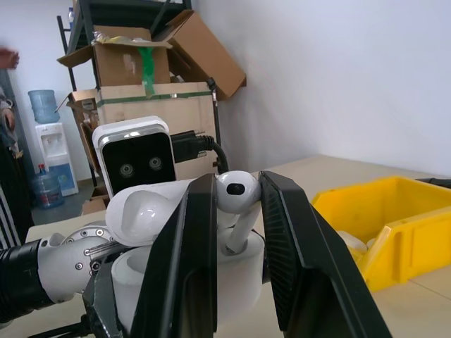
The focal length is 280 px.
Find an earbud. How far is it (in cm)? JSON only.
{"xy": [238, 188], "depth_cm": 9.3}
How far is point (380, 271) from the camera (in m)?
0.305
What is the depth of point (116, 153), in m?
0.168
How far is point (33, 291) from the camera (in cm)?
21.1
